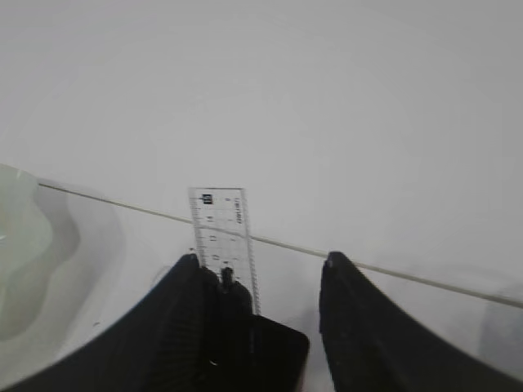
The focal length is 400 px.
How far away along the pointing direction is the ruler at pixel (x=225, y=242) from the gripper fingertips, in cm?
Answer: 5.7cm
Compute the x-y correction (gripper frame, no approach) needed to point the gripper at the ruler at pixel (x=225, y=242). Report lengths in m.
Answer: 0.015m to the left, 0.029m down
